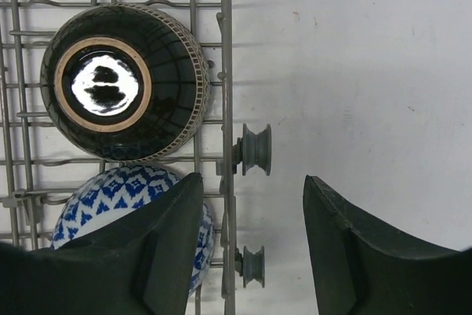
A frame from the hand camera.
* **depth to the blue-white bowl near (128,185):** 22 centimeters
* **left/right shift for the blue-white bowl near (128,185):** 8 centimeters to the left
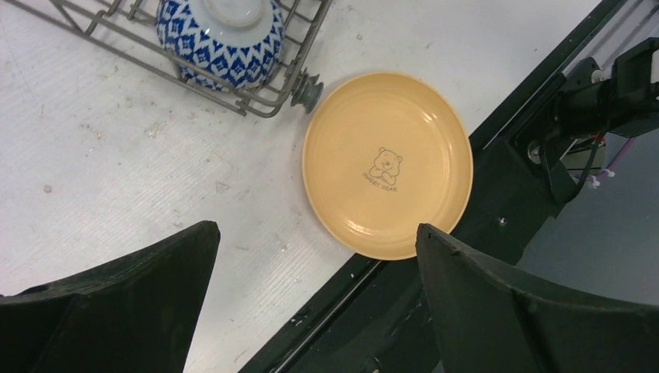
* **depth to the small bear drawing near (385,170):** 38 centimeters
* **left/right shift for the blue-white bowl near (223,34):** 8 centimeters to the left
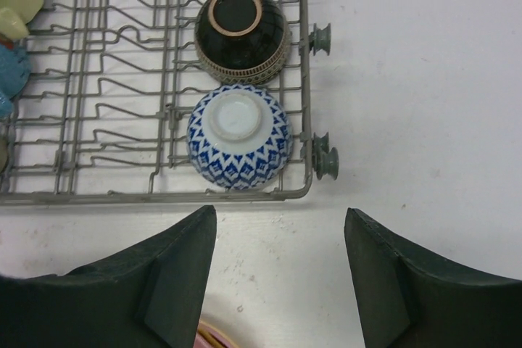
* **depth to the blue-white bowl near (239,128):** 30 centimeters
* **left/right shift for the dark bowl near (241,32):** 4 centimeters to the left
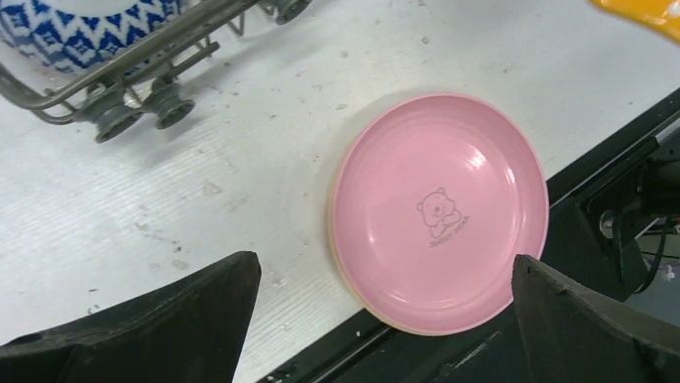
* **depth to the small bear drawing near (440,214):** 38 centimeters
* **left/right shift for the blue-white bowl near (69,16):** 18 centimeters to the left
